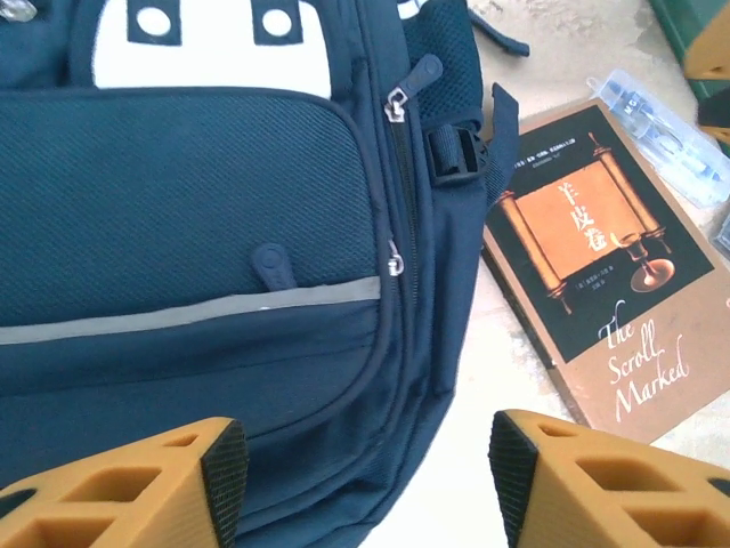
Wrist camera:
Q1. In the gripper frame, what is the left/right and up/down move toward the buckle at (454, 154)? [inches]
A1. Right: 1.8 inches and up: 1.0 inches.

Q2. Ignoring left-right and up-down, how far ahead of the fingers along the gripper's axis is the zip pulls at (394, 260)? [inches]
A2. Around 4.2 inches.

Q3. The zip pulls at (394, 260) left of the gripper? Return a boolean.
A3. False

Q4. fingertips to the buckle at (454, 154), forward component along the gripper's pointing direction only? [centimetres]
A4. Around 16.5 centimetres.

